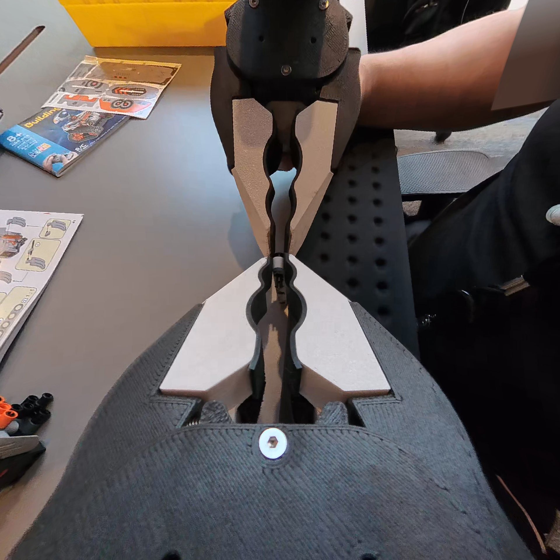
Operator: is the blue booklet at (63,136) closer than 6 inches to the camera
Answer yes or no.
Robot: No
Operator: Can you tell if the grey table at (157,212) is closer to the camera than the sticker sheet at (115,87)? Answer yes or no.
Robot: Yes
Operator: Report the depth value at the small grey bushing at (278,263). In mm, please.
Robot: 141 millimeters
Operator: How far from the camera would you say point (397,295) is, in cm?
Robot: 18.6 centimeters
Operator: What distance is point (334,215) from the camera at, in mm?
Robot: 217 millimeters
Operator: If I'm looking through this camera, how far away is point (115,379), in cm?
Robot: 19.0 centimeters
